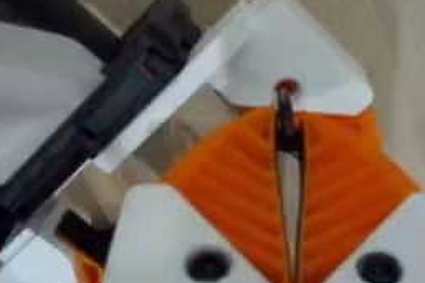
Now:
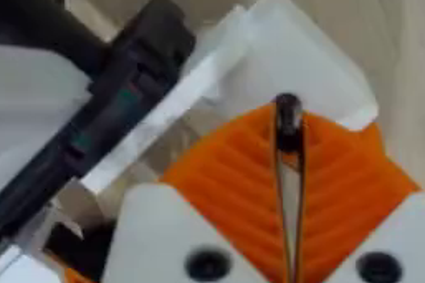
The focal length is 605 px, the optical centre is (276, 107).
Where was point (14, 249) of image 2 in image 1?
[26, 233]
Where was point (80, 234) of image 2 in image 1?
[88, 220]
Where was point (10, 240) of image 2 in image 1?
[23, 225]
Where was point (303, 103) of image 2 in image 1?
[303, 91]
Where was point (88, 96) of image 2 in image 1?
[102, 78]
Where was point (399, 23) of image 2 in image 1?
[395, 29]
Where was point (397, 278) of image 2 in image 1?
on the gripper
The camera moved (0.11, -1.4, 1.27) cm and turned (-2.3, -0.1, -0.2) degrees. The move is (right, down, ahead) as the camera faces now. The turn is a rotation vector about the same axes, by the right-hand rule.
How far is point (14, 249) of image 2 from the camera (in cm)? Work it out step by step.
Match in image 1: (26, 233)
Lens distortion: small
With the camera's turn undone = (26, 233) rotated by (2.3, 0.1, 0.2) degrees = (29, 207)
Disparity in y = 207 - 249 = -42 px
Pixels from centre = 207 - 107 = 100 px
Depth = (focal length * move down - pixels from centre * move ahead) / disparity = (605 * (-1.4) - 100 * 1.27) / (-42) = (-847 - 127) / (-42) = -974 / (-42) = 23.2 cm
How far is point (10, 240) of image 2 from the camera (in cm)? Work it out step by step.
Match in image 1: (23, 225)
Lens distortion: small
With the camera's turn undone = (23, 225) rotated by (2.3, 0.1, 0.2) degrees = (26, 199)
Disparity in y = 199 - 240 = -41 px
Pixels from centre = 199 - 107 = 92 px
Depth = (focal length * move down - pixels from centre * move ahead) / disparity = (605 * (-1.4) - 92 * 1.27) / (-41) = (-847 - 116.84) / (-41) = -963.84 / (-41) = 23.5 cm
